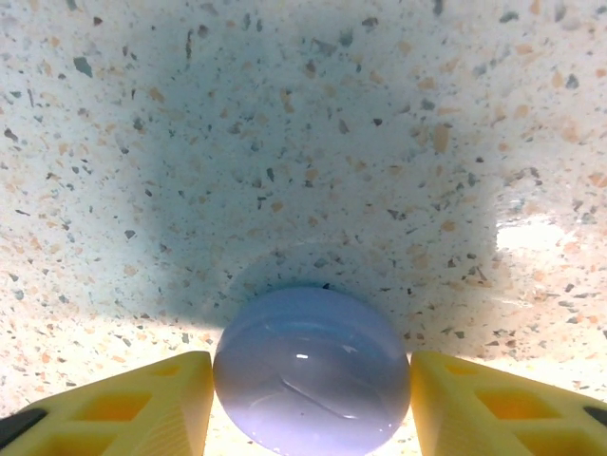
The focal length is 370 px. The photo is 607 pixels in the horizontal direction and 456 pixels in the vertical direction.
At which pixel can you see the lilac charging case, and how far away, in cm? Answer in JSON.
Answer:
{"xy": [312, 371], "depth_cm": 8.3}

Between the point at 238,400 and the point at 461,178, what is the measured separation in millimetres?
73

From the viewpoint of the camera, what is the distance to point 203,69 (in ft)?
0.25

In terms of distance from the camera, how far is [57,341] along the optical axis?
11.8 cm

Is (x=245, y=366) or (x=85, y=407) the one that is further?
(x=245, y=366)

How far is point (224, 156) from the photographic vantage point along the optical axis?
84mm

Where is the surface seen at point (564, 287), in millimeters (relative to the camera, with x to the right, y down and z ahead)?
(60, 14, 85)

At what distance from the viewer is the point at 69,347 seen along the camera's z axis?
118 millimetres

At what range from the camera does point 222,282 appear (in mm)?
98

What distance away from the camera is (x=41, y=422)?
61 mm

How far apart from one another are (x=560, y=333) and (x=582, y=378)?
1.6 cm

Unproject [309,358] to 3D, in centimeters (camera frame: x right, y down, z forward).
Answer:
(0.1, 2.9, 8.2)

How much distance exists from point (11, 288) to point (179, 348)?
0.175 feet

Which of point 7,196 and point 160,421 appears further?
point 7,196

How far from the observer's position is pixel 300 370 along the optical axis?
0.08 metres

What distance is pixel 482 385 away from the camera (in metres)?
0.07

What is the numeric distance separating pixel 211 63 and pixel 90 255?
0.204 feet
